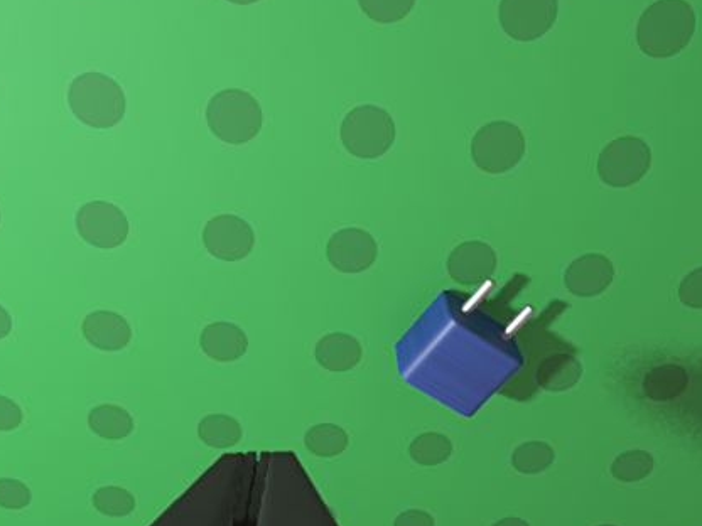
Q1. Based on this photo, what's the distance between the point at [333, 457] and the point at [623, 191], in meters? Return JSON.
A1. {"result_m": 0.162}

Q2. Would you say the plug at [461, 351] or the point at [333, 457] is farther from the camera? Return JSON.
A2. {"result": "point at [333, 457]"}

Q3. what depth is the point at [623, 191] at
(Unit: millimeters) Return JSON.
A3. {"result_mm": 238}

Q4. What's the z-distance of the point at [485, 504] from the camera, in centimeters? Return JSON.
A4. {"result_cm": 30.6}

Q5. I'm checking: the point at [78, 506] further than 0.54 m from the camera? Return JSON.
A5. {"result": false}

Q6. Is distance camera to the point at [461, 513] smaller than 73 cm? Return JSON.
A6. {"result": true}

